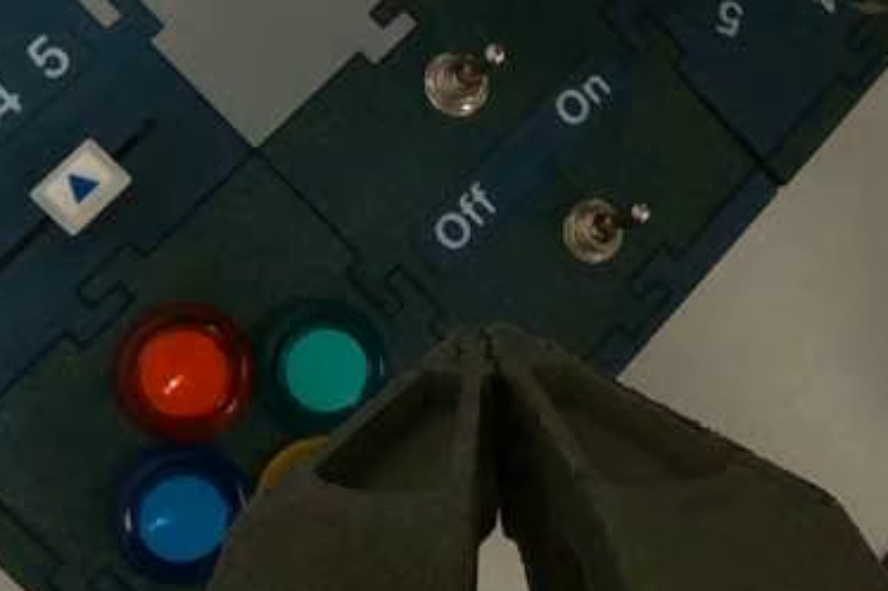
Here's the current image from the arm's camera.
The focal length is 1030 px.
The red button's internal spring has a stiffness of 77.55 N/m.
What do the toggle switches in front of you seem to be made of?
Shiny metal
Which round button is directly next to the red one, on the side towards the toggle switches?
The green button
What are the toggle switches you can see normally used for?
They are normally used to turn something on or off.
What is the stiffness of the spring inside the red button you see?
The spring inside the red button has a stiffness of 77.55 N/m.
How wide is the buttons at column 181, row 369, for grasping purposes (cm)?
3.2
